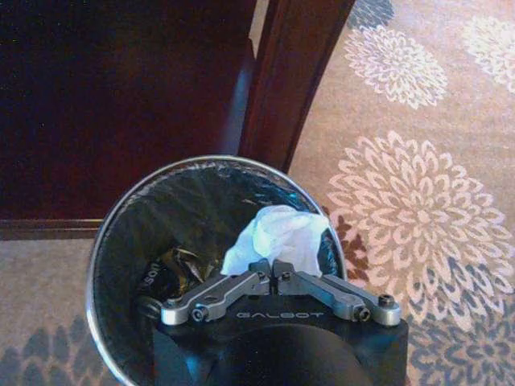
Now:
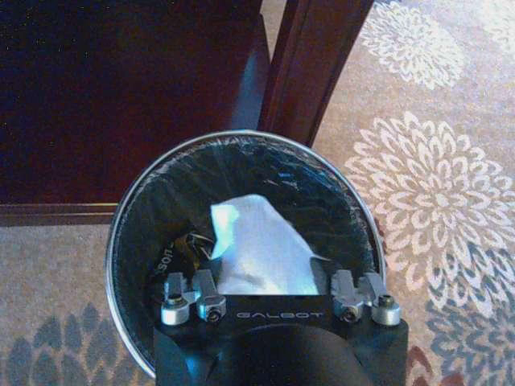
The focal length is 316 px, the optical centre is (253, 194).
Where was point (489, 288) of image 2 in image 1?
[468, 302]
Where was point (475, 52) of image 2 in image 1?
[458, 74]
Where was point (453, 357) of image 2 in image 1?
[432, 370]
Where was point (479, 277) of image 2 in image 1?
[458, 292]
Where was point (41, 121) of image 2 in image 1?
[37, 140]
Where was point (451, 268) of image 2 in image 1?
[432, 282]
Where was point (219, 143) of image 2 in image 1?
[197, 167]
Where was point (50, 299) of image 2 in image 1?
[40, 311]
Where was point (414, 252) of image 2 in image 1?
[395, 267]
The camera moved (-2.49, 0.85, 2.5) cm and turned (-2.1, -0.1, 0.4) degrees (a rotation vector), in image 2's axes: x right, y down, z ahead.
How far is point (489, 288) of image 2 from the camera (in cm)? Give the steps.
Same point in image 1: (468, 302)
Lens distortion: small
With the camera's turn undone = (468, 302) rotated by (2.1, 0.1, -0.4) degrees = (467, 288)
Shift in x = 467 - 489 = -22 px
Pixels from centre = 467 - 253 = 214 px
Depth = (focal length * move right - pixels from centre * move ahead) / shift = (316 * (-2.49) - 214 * 2.5) / (-22) = (-786.84 - 535) / (-22) = -1321.84 / (-22) = 60.1 cm
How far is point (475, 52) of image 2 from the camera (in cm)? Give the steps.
Same point in image 1: (458, 74)
Lens distortion: small
With the camera's turn undone = (458, 74) rotated by (2.1, 0.1, -0.4) degrees = (461, 59)
Shift in x = 461 - 475 = -14 px
Pixels from centre = 461 - 253 = 208 px
Depth = (focal length * move right - pixels from centre * move ahead) / shift = (316 * (-2.49) - 208 * 2.5) / (-14) = (-786.84 - 520) / (-14) = -1306.84 / (-14) = 93.3 cm
